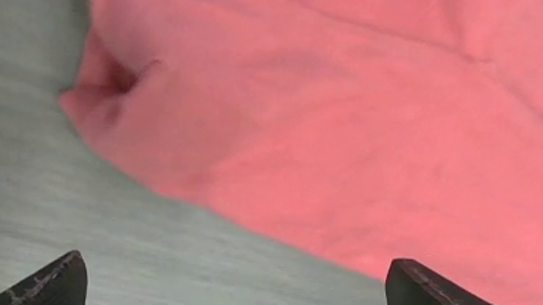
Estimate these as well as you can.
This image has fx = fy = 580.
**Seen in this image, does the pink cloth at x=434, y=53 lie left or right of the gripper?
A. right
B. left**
A

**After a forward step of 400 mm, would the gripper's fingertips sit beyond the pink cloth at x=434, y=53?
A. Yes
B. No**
A

